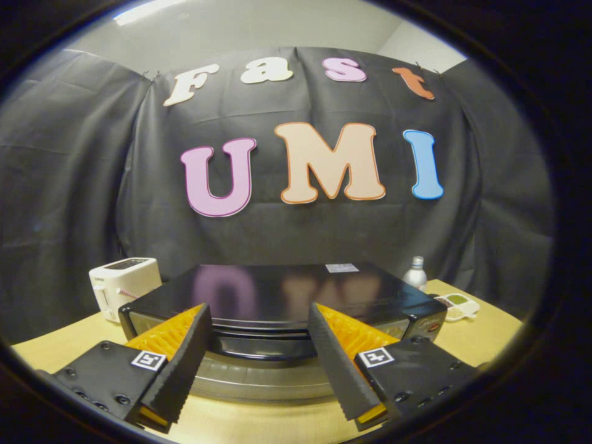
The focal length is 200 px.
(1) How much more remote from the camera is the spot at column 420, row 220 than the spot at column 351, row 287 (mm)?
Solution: 421mm
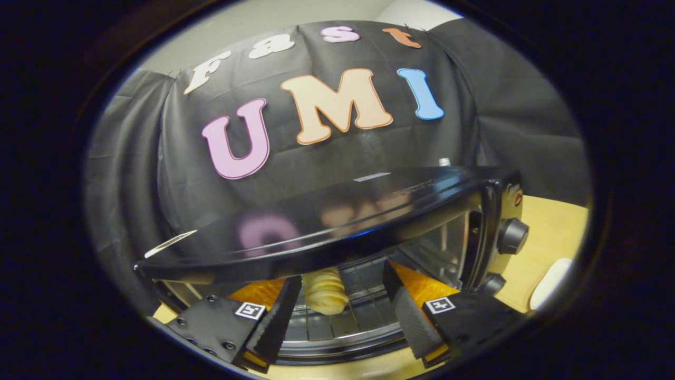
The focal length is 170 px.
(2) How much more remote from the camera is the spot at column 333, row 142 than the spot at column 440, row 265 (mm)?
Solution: 401mm
